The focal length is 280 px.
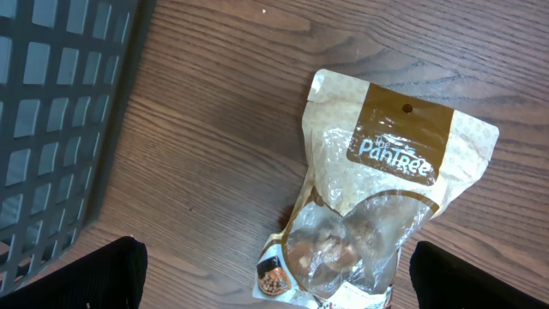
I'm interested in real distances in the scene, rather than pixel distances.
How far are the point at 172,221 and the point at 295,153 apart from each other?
0.161 metres

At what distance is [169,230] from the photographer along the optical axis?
1.039ft

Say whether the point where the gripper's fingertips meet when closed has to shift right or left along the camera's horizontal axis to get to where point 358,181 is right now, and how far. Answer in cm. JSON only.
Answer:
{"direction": "right", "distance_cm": 6.9}

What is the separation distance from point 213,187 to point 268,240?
0.080 metres

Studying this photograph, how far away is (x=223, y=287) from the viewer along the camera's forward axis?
31.8 centimetres

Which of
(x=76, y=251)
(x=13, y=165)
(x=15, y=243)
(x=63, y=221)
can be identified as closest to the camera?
(x=13, y=165)

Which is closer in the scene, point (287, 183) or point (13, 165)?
point (13, 165)

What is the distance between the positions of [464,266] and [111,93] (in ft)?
0.903

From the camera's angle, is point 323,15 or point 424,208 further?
point 323,15

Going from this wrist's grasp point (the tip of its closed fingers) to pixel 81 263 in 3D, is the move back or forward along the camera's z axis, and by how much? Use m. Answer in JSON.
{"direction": "back", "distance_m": 0.023}

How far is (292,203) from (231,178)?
0.221ft

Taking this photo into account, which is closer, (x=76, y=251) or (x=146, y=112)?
(x=146, y=112)

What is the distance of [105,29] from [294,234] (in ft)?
0.754

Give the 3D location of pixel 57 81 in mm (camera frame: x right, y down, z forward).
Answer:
(-146, -49, 184)

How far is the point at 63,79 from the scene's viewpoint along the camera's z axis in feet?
0.619

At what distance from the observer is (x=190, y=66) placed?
0.274 m

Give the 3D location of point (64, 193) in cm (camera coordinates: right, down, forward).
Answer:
(-18.4, 3.3, 24.1)

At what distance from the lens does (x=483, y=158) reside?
21.6cm

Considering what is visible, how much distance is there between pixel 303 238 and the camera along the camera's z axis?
0.259 metres

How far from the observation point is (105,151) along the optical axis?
11.70 inches

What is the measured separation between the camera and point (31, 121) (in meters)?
0.178

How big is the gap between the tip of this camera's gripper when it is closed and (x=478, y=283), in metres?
0.058

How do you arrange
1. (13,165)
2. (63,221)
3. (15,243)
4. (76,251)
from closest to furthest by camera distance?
(13,165) → (15,243) → (63,221) → (76,251)

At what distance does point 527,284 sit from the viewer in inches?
9.82

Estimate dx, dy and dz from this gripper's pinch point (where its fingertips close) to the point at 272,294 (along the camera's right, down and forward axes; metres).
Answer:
(-0.002, 0.098, 0.167)

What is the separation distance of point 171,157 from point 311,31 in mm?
189

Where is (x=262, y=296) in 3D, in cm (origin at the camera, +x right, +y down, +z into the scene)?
(-1.2, 13.1, 25.8)
